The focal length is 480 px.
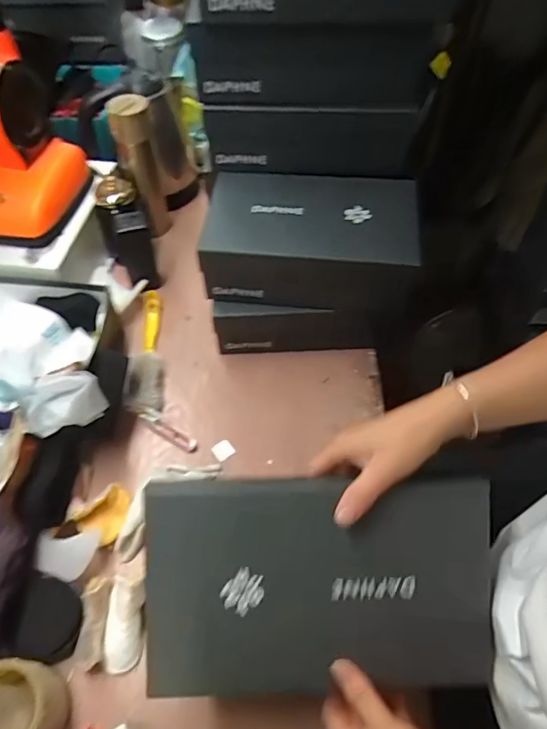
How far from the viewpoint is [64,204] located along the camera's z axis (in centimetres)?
81.3

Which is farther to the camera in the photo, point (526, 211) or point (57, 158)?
point (526, 211)

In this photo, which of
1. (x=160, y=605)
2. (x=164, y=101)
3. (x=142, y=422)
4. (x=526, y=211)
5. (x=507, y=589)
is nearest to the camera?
(x=507, y=589)

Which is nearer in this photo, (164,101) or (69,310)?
(69,310)

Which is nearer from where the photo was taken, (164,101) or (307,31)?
(307,31)

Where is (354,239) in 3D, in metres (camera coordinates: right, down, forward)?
(0.105, -0.161, 0.663)

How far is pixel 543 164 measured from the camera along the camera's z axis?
1.008 metres

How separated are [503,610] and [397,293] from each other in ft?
1.467

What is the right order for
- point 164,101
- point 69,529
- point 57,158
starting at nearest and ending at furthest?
point 69,529 → point 57,158 → point 164,101

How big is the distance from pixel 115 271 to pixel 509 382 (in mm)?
720

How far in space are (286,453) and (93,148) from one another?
0.709 meters

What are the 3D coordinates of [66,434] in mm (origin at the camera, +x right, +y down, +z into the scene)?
(-269, 92, 607)

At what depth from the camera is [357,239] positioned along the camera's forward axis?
66.6cm

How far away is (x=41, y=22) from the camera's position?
3.549 feet

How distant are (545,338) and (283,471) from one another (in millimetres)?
376

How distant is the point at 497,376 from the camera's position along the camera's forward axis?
41.2cm

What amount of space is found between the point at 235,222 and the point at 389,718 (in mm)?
591

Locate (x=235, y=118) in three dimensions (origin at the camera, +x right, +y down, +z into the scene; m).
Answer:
(-0.055, -0.336, 0.705)

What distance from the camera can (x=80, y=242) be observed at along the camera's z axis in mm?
862

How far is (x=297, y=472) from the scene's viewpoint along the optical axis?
675mm

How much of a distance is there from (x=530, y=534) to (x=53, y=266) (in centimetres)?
73.7

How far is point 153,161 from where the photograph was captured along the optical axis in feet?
3.019

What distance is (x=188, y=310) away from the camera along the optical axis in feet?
2.820
